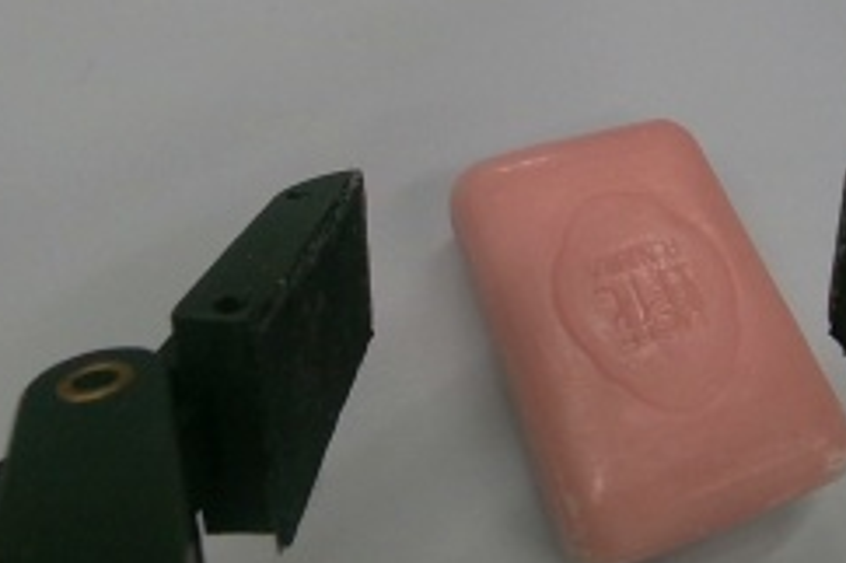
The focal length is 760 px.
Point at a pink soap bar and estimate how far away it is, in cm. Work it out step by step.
Pixel: (683, 417)
Opposite edges: (567, 139), (721, 526)
Apparent size = √((721 − 567)² + (526 − 139)²) = 417 px
Real size ≈ 7.4 cm
Distance from the camera = focal length × real size / apparent size = 760 × 7.4 / 417 = 13.5 cm
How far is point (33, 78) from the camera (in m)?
0.19
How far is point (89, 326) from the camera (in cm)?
15.4
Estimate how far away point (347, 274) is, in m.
0.09
